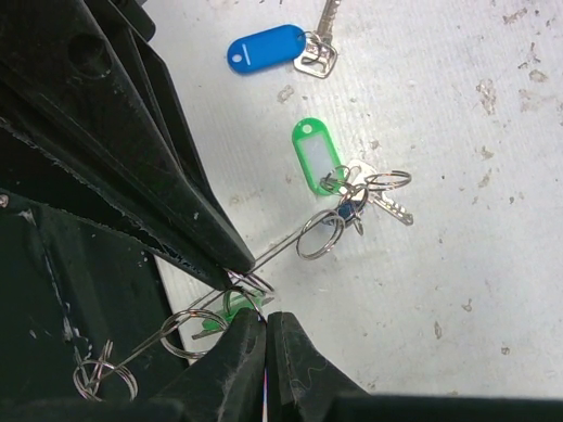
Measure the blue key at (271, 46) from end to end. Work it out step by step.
Actual size ≈ 4.8 cm
Endpoints: (228, 60), (305, 37)
Size in the image = √((305 − 228)² + (60 − 37)²) = 80 px
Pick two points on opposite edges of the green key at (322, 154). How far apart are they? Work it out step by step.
Actual size ≈ 2.3 cm
Endpoints: (301, 162), (335, 150)
Size in the image = √((335 − 301)² + (162 − 150)²) = 36 px
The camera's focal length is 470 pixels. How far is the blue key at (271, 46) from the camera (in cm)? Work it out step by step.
Distance from the camera = focal length × actual size / size in the image = 470 × 4.8 / 80 = 28.2 cm
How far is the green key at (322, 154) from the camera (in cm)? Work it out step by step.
Distance from the camera = focal length × actual size / size in the image = 470 × 2.3 / 36 = 30.0 cm
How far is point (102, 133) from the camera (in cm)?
10.7
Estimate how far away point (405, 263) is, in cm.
29.4
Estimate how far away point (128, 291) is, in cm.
29.8
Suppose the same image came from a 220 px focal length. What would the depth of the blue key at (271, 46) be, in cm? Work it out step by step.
Distance from the camera = focal length × actual size / size in the image = 220 × 4.8 / 80 = 13.2 cm
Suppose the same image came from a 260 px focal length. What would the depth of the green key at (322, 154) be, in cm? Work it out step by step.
Distance from the camera = focal length × actual size / size in the image = 260 × 2.3 / 36 = 16.6 cm
